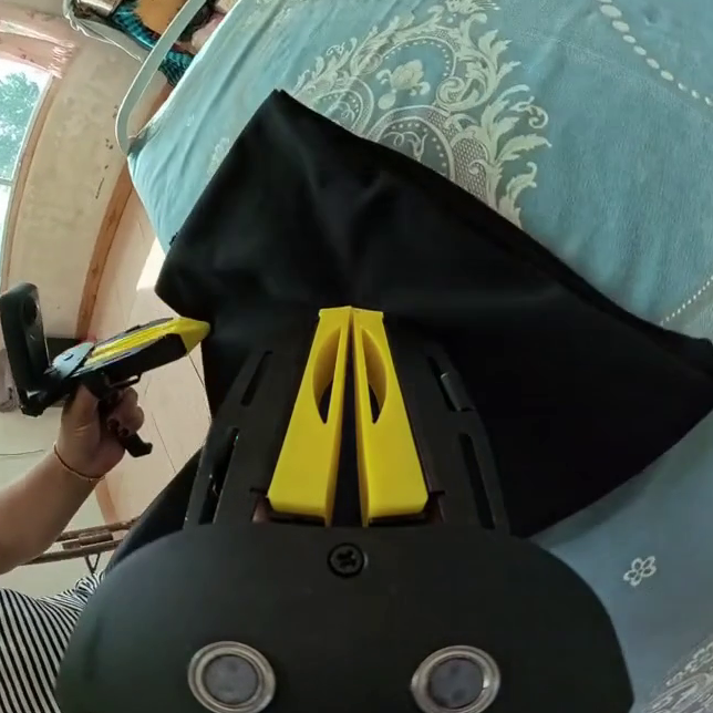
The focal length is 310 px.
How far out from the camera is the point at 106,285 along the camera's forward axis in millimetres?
2775

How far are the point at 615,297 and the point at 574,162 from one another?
103 millimetres

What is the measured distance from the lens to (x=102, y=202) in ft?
7.20

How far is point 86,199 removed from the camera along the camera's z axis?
6.732ft

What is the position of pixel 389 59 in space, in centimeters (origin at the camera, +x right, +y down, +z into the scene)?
(3.8, -31.8, 23.8)

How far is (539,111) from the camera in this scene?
173 millimetres

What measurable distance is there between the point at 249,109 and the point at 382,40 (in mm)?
228

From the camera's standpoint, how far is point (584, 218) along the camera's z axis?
6.62 inches

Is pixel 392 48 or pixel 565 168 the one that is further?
pixel 392 48

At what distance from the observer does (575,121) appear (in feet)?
0.52

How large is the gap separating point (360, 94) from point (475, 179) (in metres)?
0.17

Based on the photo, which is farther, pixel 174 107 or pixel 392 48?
pixel 174 107

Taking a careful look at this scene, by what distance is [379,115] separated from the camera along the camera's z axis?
24.8 centimetres

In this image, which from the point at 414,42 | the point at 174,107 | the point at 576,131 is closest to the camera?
the point at 576,131

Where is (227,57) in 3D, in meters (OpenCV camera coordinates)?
(-0.266, -0.601, 0.410)

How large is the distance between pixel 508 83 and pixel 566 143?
8.0 centimetres

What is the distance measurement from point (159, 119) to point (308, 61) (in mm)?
513

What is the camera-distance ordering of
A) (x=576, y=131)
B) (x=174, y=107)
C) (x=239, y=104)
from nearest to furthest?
(x=576, y=131) → (x=239, y=104) → (x=174, y=107)

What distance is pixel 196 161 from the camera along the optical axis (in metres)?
0.42

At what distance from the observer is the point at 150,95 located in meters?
1.60

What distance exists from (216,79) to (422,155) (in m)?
0.54

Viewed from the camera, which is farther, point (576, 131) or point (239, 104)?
point (239, 104)

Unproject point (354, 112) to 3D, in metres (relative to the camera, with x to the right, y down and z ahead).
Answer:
(-0.001, -0.253, 0.262)
